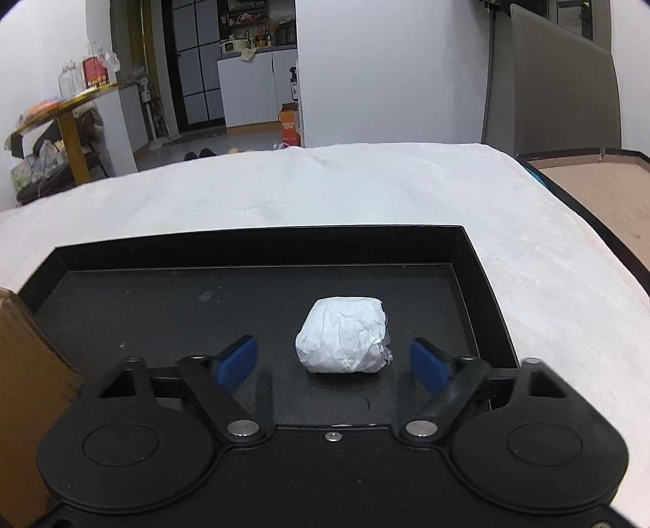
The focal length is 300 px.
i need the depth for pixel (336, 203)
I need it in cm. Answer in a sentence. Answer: In camera coordinates, pixel (336, 203) has a depth of 33.1 centimetres.
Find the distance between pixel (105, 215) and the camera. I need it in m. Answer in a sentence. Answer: Pixel (105, 215) sits 0.363 metres from the camera.
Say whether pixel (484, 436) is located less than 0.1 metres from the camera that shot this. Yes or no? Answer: yes
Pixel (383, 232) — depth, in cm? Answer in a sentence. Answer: The camera sees pixel (383, 232) at a depth of 20.6 centimetres.
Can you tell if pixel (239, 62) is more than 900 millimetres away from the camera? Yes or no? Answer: yes
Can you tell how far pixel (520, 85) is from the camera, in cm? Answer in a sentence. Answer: Looking through the camera, pixel (520, 85) is about 40.7 centimetres away.
